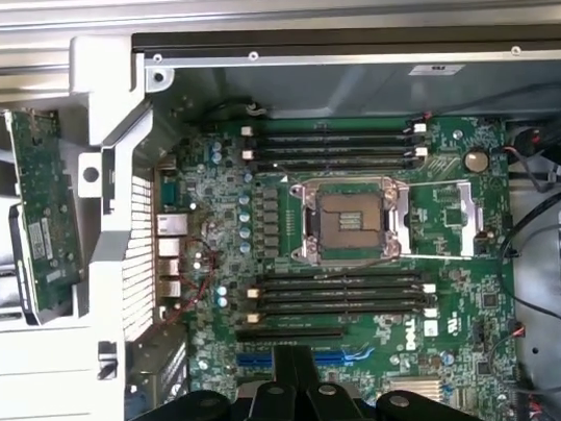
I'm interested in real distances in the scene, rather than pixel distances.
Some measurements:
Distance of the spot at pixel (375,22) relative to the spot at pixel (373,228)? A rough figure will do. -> 19cm
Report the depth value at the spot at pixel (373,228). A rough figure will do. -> 36cm
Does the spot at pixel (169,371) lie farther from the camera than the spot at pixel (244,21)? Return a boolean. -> false
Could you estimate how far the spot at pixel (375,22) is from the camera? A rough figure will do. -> 38cm
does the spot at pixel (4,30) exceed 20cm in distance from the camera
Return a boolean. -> true
